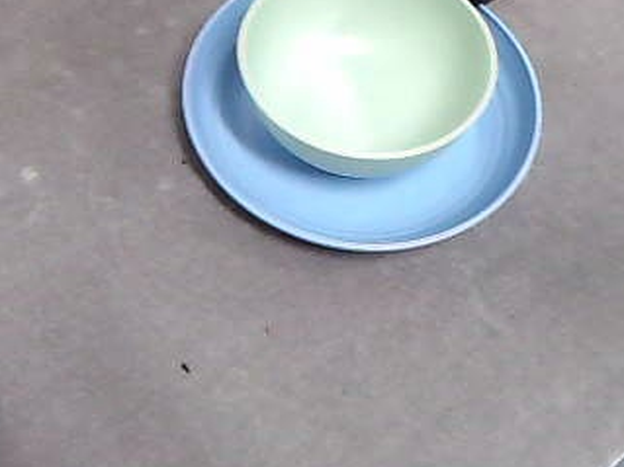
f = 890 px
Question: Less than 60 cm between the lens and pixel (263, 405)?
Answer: Yes

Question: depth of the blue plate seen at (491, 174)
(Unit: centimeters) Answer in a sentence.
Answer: I'd estimate 49.6 cm.

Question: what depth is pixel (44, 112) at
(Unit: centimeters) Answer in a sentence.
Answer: It's roughly 48.5 cm from the lens.

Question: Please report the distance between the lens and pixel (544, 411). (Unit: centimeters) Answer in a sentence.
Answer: That's 43.2 cm.

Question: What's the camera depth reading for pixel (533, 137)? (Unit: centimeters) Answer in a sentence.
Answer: It's 50.6 cm away.

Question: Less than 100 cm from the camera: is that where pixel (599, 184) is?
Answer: Yes

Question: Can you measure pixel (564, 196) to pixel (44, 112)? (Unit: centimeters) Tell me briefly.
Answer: Around 29.8 cm, point to point.

